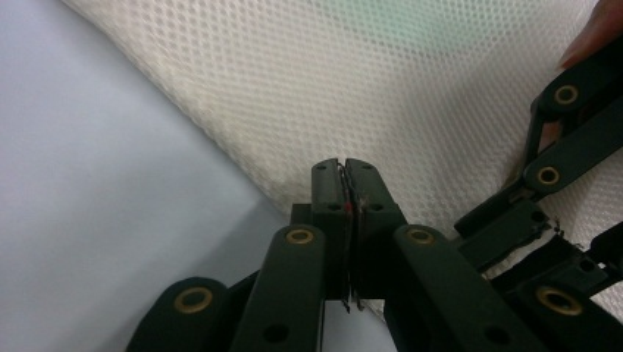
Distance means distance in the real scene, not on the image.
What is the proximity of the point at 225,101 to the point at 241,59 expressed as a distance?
2.3cm

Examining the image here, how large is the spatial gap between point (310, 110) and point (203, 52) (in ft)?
0.164

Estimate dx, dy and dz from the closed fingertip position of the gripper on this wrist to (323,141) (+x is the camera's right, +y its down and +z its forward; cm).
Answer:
(-0.5, -1.6, 2.0)

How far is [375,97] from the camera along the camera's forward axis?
14.8 cm

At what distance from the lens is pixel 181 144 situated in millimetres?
121

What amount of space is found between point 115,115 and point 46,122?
2.2cm

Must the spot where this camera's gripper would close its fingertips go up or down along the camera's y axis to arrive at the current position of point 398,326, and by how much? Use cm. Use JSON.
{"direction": "down", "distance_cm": 3.0}

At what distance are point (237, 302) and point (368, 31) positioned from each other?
146 mm

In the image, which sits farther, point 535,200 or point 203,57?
point 203,57

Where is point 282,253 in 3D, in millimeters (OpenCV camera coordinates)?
(-6, 15, 62)

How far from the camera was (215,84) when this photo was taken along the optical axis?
12.8cm

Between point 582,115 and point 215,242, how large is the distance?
0.122 m

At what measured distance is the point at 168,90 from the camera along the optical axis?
0.401 ft

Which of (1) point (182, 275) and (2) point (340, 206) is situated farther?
(1) point (182, 275)

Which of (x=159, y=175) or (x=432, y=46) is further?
(x=432, y=46)

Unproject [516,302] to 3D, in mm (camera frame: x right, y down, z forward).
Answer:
(35, 22, 54)

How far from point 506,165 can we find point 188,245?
13.9 cm

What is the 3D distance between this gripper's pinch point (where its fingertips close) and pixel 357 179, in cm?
2.4

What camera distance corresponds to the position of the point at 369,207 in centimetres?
7.5

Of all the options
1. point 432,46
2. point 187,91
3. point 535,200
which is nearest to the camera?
point 535,200

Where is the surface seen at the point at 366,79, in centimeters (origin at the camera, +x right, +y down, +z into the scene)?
(2.6, -4.6, 15.1)

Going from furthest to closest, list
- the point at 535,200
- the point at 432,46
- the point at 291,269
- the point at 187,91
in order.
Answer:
the point at 432,46 → the point at 187,91 → the point at 535,200 → the point at 291,269

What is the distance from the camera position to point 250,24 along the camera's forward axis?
14.1 cm

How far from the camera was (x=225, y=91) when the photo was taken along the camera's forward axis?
12.8 centimetres

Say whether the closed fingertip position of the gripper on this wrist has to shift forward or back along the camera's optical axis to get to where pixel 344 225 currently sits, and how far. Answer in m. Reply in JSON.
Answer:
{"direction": "back", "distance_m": 0.038}

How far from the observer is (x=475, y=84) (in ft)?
0.541

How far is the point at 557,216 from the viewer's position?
0.140m
